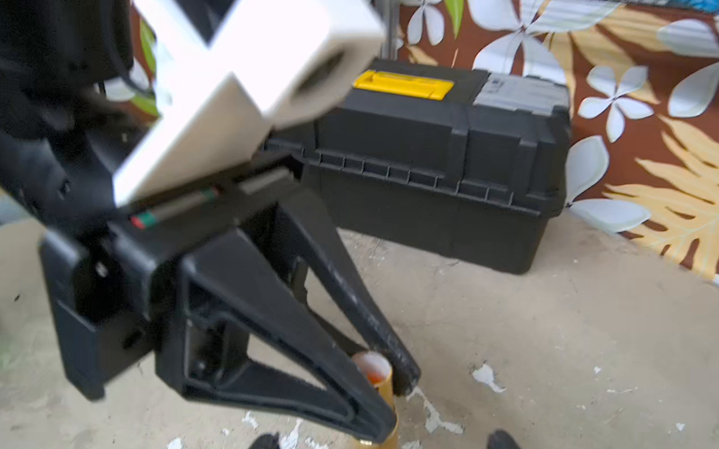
How far is point (x=71, y=191) from where the picture was taken?
A) 72 millimeters
B) 143 millimeters
B
From the camera's point of view, how much farther is point (x=625, y=49) than point (x=109, y=49)?
A) 105 millimeters
B) 191 millimeters
C) 629 millimeters
D) 347 millimeters
D
If I'm looking through this camera, how far away is point (x=712, y=161)?
A) 452 millimeters
B) 1818 millimeters
C) 719 millimeters
D) 1143 millimeters
A
Depth reading at point (x=164, y=378)?
A) 142 millimeters
B) 55 millimeters
C) 88 millimeters
D) 34 millimeters
A
Estimate the camera's range to point (x=347, y=212).
A) 3190 millimeters
B) 953 millimeters
C) 521 millimeters
D) 1744 millimeters
C
